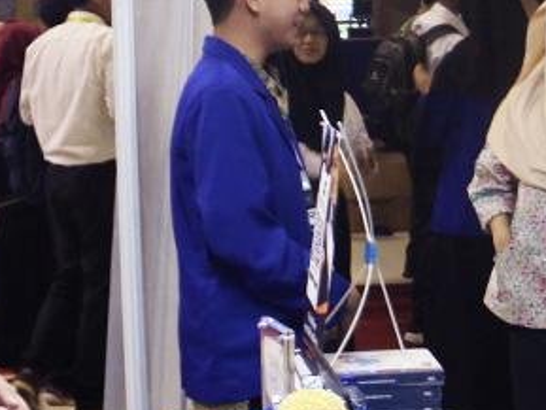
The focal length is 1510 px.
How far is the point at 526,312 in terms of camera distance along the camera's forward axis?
3.25 meters

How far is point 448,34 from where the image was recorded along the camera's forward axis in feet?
20.8

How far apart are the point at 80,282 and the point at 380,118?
5.91 feet

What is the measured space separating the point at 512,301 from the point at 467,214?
1.14 metres

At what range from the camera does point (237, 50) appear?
3141 mm

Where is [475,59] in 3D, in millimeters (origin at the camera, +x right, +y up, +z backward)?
(594, 428, -4420)

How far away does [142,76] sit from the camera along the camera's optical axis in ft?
12.3

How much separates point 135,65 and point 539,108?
3.05 ft

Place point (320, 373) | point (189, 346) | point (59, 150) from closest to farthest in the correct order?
point (320, 373) → point (189, 346) → point (59, 150)

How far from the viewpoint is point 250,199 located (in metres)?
2.98

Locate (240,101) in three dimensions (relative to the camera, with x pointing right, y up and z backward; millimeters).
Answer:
(-62, 205, -3011)

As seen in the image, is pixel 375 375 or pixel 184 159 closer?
pixel 375 375

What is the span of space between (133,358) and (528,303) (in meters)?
0.86

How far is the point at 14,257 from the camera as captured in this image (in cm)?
627

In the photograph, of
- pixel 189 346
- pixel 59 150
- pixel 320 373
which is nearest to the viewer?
pixel 320 373

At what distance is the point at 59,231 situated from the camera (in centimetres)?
574

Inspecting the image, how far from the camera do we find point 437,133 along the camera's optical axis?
4456 millimetres

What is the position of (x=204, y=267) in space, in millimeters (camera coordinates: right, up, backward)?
(-135, -125, -3048)

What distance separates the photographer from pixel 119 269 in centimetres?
336

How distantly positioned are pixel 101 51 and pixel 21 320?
4.88 ft

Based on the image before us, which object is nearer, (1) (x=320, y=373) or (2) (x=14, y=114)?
(1) (x=320, y=373)

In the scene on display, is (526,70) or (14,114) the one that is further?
(14,114)

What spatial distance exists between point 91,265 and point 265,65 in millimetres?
2096
